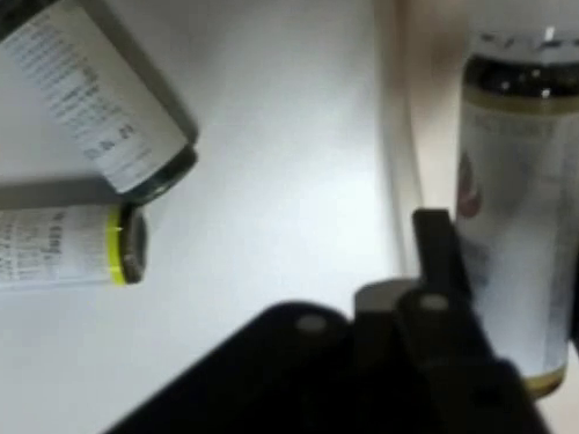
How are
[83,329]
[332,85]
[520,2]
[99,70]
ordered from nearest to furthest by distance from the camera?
[520,2] < [99,70] < [332,85] < [83,329]

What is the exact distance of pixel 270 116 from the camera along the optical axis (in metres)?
0.25

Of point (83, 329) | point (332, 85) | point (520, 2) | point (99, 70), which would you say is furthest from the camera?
point (83, 329)

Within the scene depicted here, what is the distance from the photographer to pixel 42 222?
0.24 m

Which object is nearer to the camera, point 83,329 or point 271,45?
point 271,45

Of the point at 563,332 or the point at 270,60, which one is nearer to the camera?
the point at 563,332

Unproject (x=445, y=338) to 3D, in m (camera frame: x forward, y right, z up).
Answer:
(0.118, 0.022, -0.017)

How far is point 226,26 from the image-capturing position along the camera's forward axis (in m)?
0.24

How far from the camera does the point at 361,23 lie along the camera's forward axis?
9.41 inches

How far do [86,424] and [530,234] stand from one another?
0.587 ft

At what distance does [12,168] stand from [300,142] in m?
0.08

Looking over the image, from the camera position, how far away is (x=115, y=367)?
276mm

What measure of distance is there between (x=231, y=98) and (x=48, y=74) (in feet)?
0.17

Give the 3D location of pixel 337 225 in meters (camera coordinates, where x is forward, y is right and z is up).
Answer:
(0.260, 0.015, -0.002)

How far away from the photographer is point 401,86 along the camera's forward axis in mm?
245

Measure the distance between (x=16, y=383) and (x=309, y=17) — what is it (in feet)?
0.48

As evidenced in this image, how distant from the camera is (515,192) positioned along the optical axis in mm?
154

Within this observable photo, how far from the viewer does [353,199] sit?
0.26 meters

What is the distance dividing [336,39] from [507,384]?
0.16m

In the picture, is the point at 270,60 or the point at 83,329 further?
the point at 83,329

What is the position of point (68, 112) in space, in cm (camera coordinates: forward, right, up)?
(22.6, -5.7, 2.7)

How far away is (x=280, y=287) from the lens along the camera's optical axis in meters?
0.27
